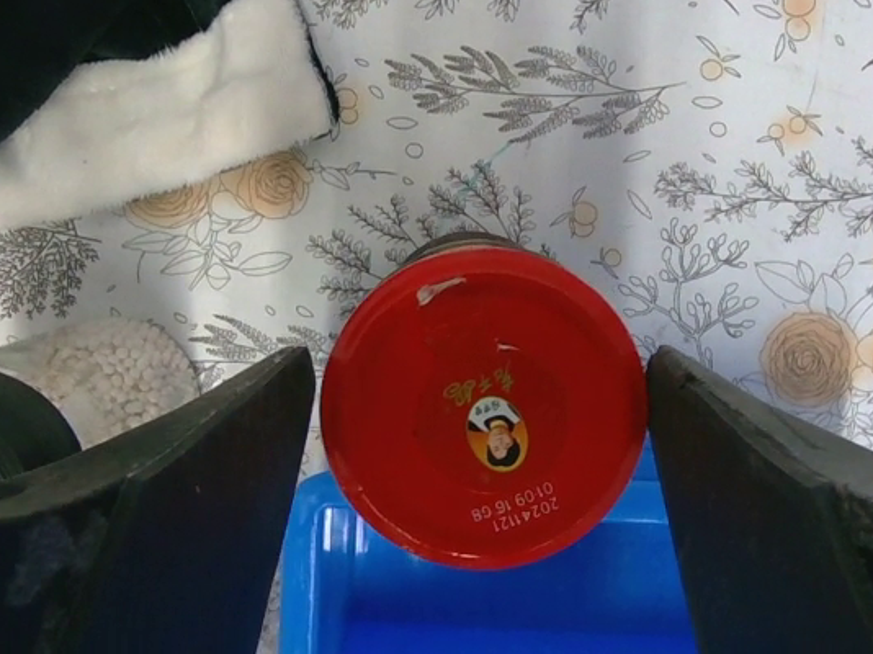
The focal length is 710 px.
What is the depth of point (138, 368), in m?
0.240
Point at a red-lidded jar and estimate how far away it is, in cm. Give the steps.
Position in the image: (484, 380)
Edge pixels: (349, 323), (618, 494)
Size in pixels = √((618 − 349)² + (494 − 323)²) = 319 px
Actual size ≈ 6.3 cm
Distance from the camera = focal length × actual size ÷ size in pixels = 710 × 6.3 ÷ 319 = 14.0 cm
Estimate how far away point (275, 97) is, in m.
0.245
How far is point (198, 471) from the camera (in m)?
0.091
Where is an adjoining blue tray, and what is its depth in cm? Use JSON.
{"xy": [368, 600], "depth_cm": 28.1}
